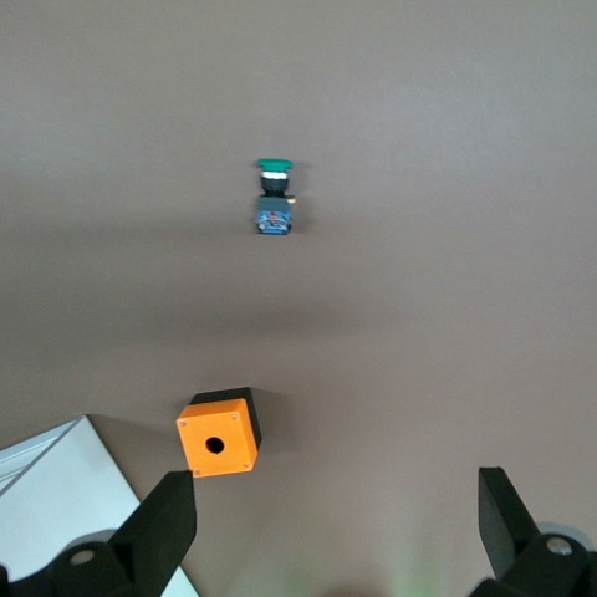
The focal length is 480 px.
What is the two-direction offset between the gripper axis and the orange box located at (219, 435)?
Move 6.1in to the left and 5.5in down.
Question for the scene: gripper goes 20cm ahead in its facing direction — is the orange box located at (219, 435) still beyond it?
yes
